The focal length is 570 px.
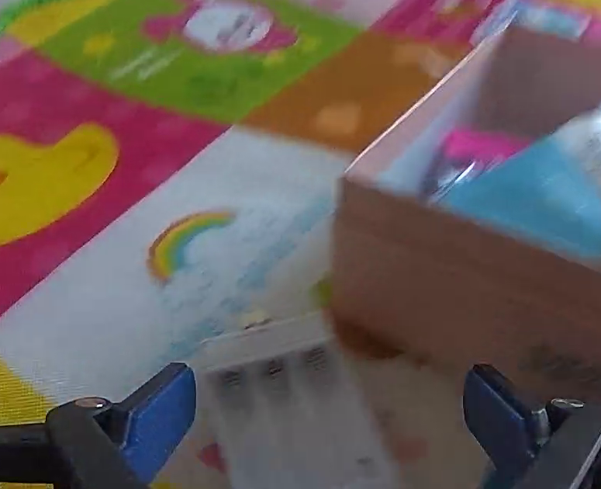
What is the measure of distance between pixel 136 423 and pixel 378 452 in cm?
10.1

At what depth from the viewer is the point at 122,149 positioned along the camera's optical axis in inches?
12.51

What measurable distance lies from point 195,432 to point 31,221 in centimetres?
15.2

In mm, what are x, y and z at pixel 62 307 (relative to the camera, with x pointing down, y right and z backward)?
(27, -100, -226)

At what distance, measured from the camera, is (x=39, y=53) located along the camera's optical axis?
1.257 ft

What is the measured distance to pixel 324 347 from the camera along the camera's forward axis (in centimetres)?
20.7

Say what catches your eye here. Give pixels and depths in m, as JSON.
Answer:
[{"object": "white case", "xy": [300, 435], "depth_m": 0.182}]

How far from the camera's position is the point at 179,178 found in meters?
0.292

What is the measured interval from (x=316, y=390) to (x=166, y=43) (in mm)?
315

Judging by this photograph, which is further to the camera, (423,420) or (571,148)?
(571,148)

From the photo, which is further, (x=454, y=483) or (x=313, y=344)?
(x=313, y=344)

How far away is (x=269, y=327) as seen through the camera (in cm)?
21.6

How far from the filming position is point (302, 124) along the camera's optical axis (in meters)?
0.327

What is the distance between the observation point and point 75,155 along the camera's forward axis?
0.314 meters

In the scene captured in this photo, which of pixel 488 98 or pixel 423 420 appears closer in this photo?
pixel 423 420

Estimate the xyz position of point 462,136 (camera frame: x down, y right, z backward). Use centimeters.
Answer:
(-4.7, 7.1, -24.2)

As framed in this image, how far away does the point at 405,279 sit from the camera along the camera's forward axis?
0.181m

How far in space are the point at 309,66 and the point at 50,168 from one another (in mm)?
189
